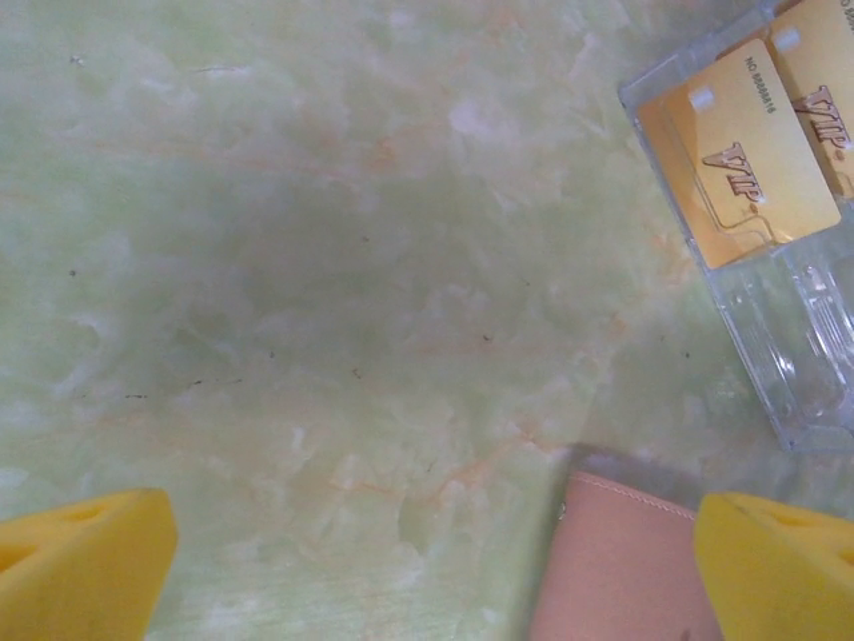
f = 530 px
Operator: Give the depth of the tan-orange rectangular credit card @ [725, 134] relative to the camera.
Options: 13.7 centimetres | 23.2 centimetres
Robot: 23.2 centimetres
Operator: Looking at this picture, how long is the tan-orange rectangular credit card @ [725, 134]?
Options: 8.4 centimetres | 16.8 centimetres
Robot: 8.4 centimetres
